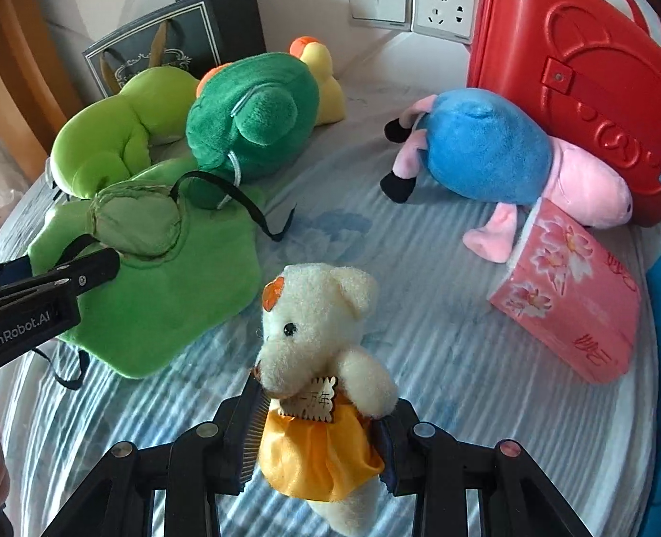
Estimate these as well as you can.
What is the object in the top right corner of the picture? It is a shiny red case or bag with a raised pattern on its front.
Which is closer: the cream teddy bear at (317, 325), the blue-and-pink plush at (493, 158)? cream teddy bear
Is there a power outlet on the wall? Yes, near the top.
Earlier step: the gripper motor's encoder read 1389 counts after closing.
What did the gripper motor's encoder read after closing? 1389 counts
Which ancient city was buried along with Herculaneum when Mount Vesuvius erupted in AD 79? Pompeii
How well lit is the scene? Fairly evenly lit, with soft light
